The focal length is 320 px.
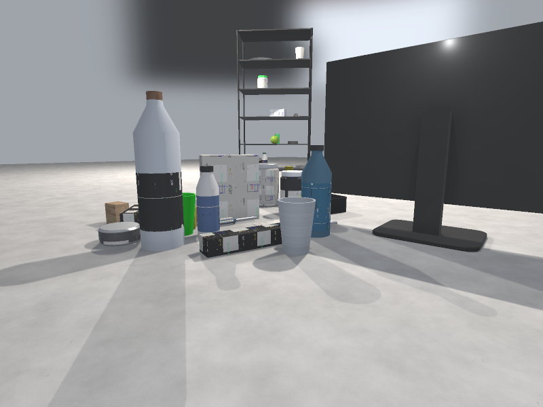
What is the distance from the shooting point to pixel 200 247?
624 millimetres

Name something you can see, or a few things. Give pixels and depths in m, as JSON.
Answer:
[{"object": "screwdriver", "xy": [233, 220], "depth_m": 0.847}, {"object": "block", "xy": [115, 211], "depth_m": 0.837}, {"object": "box", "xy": [239, 239], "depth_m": 0.626}, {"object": "cup", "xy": [296, 224], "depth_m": 0.590}]

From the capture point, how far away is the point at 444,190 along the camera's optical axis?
2.306 feet

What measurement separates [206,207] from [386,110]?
1.592ft

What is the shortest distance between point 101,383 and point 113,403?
0.031 m

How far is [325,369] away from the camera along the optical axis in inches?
11.66

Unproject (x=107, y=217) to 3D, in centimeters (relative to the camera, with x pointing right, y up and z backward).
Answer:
(-44.5, -3.8, -86.3)

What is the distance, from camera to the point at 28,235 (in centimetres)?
74.7

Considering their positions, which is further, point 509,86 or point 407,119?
point 407,119

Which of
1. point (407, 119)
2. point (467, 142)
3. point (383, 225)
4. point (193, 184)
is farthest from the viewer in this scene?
point (193, 184)

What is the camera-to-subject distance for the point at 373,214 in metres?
0.980

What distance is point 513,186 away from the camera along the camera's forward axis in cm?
63.3

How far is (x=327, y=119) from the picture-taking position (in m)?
0.868

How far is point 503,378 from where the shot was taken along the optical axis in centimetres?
28.4

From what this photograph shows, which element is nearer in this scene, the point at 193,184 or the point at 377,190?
the point at 377,190

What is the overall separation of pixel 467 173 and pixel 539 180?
0.119 m

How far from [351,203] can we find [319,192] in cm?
49.5

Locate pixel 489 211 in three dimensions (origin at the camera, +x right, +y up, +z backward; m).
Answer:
(0.700, -0.027, -1.020)
